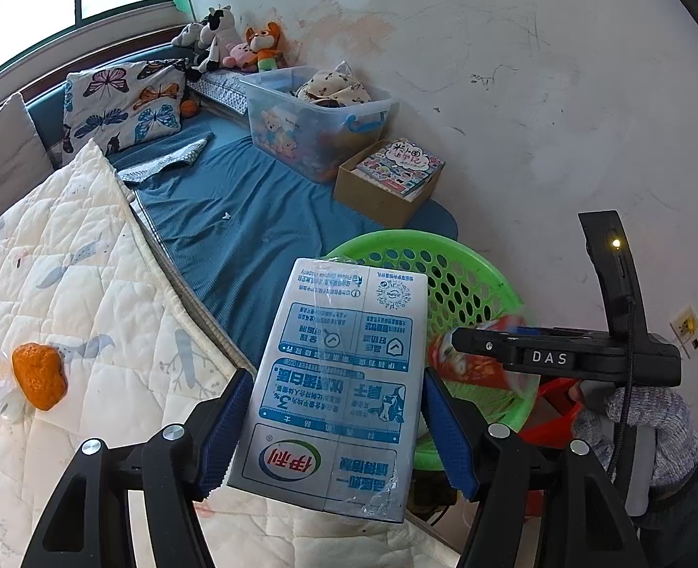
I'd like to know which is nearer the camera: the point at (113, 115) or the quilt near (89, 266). quilt near (89, 266)
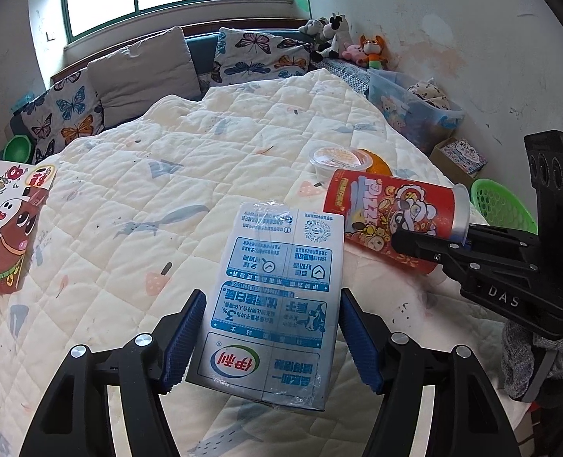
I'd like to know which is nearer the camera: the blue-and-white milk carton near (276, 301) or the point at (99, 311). blue-and-white milk carton near (276, 301)
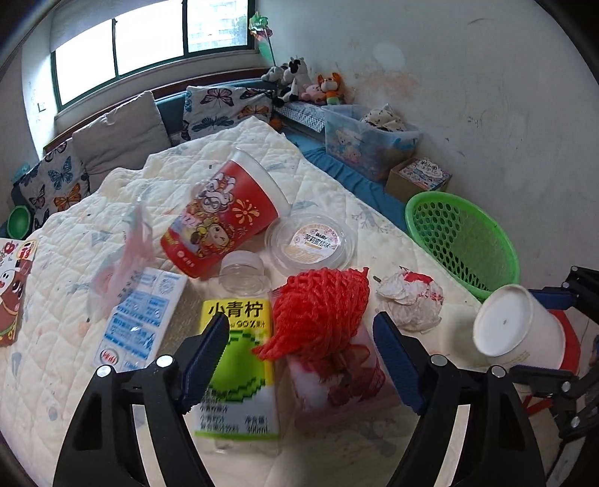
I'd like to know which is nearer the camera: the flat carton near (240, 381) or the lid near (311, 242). flat carton
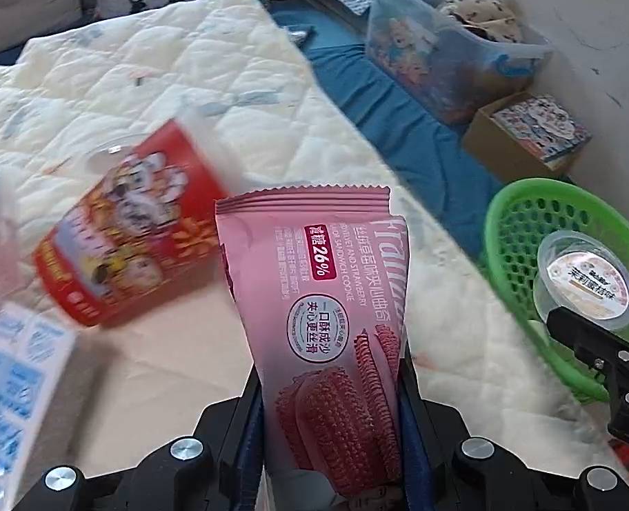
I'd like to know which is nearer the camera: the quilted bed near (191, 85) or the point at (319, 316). point at (319, 316)
